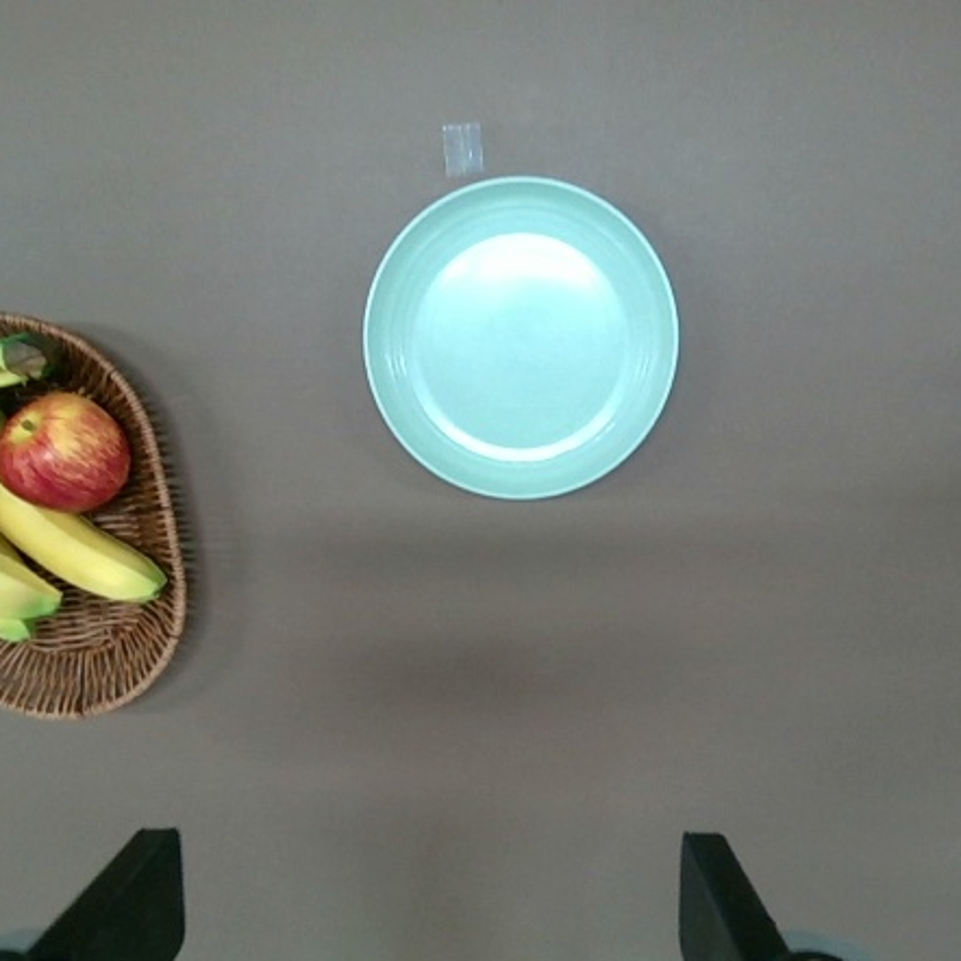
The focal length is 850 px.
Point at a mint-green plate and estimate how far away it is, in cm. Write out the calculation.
Location: (520, 316)
Opposite edges: (520, 179), (520, 498)
Apparent span = 498 − 179 = 319 px
Physical span ≈ 19.7 cm
Depth = focal length × physical span / apparent span = 850 × 19.7 / 319 = 52.5 cm
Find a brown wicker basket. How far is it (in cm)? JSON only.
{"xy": [92, 657], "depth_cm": 60.3}
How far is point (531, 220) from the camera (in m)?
0.53
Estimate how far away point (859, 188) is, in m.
0.52
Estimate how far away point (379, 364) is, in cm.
53.9
